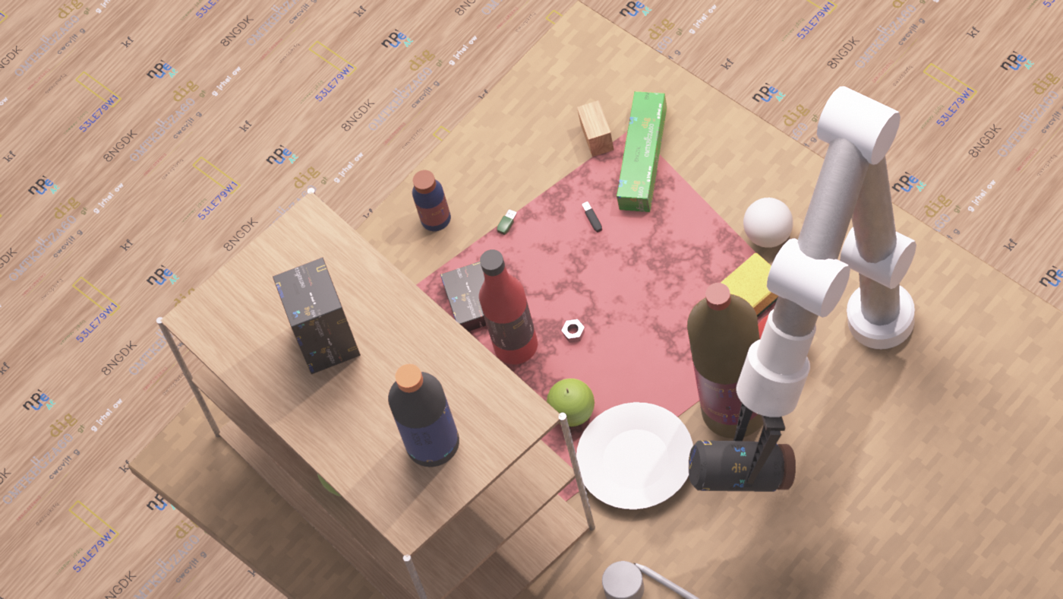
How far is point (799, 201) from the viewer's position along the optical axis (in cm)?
383.1

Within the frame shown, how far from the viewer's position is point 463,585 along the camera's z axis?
3611 millimetres

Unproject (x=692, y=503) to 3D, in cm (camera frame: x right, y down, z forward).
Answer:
(20.7, 26.3, 363.4)

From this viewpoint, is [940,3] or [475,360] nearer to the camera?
[475,360]

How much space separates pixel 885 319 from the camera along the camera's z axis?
3.671 meters

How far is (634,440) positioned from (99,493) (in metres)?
1.153

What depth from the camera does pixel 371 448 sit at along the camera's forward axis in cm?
336.9

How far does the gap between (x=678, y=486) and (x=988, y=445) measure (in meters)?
0.402

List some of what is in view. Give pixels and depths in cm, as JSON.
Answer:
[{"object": "jar", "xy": [735, 466], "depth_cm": 343.9}]

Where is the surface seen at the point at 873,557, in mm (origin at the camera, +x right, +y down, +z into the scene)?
(433, 326, 3565)

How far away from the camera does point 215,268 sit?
4.657 meters

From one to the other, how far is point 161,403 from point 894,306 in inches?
55.19

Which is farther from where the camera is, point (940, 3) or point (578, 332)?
point (940, 3)

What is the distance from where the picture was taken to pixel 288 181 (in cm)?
472.1

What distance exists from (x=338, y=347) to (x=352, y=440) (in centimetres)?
11.5

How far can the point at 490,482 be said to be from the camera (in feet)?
10.923

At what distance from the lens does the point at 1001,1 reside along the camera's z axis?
15.456ft

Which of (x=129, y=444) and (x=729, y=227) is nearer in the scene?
(x=729, y=227)
